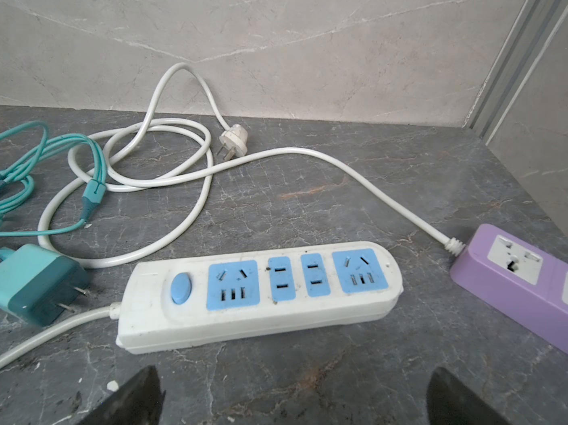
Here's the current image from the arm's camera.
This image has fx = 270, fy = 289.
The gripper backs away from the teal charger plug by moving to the right.
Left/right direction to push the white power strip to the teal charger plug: left.
